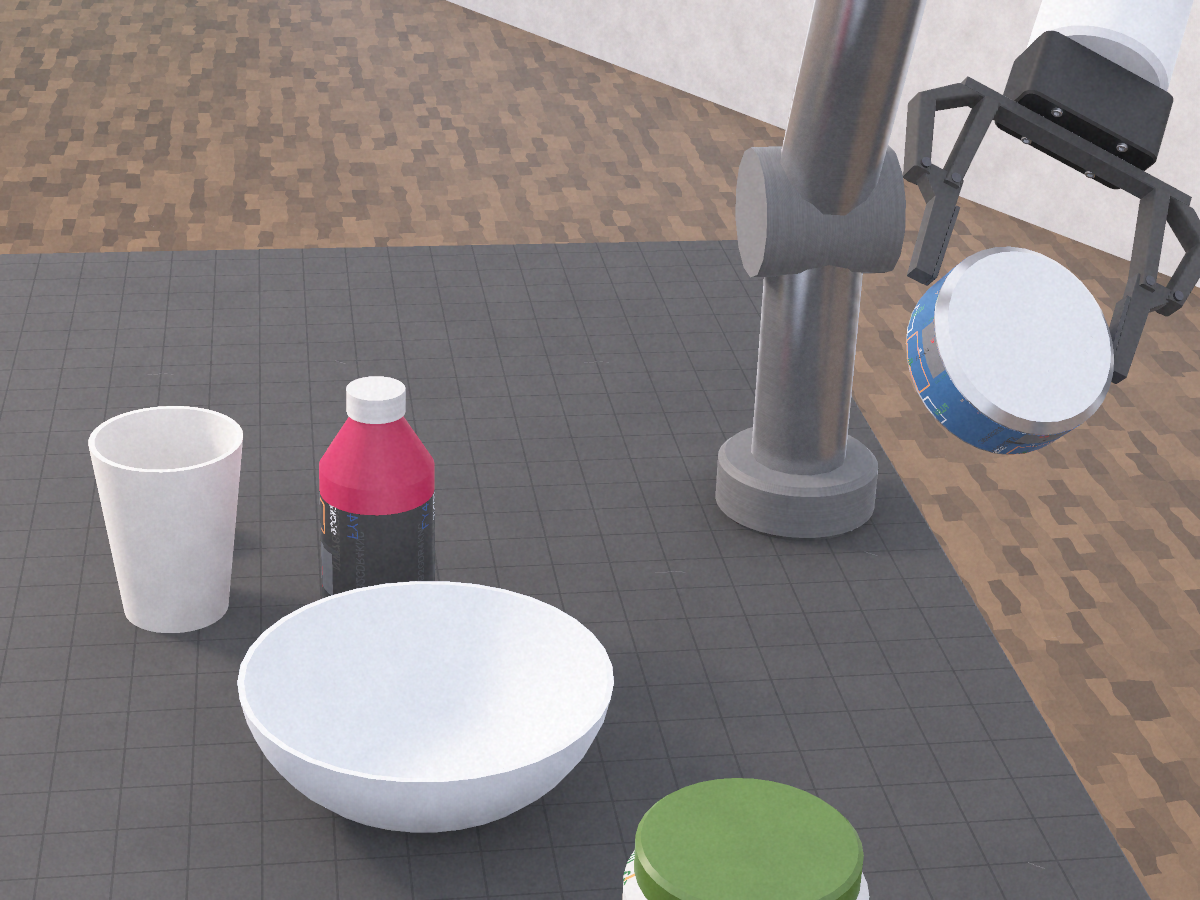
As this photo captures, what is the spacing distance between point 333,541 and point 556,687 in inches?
5.73

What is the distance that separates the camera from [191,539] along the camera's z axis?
1.109 m

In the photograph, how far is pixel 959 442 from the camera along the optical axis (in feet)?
9.758

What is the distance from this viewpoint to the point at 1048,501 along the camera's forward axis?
282.1cm

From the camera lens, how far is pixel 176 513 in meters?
1.097

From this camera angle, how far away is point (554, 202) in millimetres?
3812

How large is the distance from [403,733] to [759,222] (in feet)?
1.153

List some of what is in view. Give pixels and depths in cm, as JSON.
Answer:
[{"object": "can", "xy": [1009, 351], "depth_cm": 88.9}, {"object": "bowl", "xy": [425, 702], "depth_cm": 106.8}]

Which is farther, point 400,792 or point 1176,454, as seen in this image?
point 1176,454

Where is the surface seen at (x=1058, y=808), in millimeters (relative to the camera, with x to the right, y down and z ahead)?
(220, 172, 1021)

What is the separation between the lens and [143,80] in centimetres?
439.9

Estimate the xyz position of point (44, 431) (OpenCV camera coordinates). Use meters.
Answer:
(-0.352, -0.012, 1.351)

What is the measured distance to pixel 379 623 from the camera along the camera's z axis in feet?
3.519

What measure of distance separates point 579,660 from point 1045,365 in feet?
0.926

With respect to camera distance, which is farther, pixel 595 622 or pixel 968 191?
pixel 968 191

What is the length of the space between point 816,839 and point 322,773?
255 millimetres

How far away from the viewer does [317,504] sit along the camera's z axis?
127.5cm

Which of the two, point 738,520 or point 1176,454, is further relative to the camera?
point 1176,454
